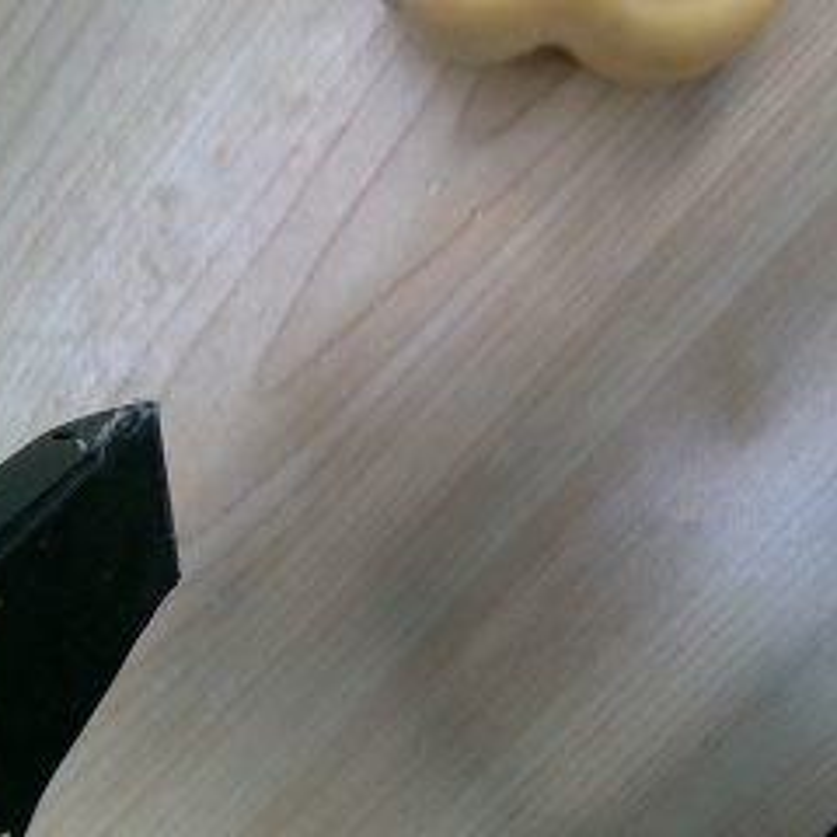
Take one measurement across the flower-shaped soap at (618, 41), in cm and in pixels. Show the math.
Physical size ≈ 3.7 cm
Opposite edges: (434, 41), (744, 41)
Apparent size = 744 - 434 = 310 px
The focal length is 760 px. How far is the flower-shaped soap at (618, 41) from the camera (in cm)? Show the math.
Depth = focal length · physical size / apparent size = 760 · 3.7 / 310 = 9.1 cm
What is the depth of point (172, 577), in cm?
9.0
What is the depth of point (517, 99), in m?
0.11
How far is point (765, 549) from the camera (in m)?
0.12
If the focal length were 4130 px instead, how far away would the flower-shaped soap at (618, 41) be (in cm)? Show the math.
Depth = focal length · physical size / apparent size = 4130 · 3.7 / 310 = 49.3 cm
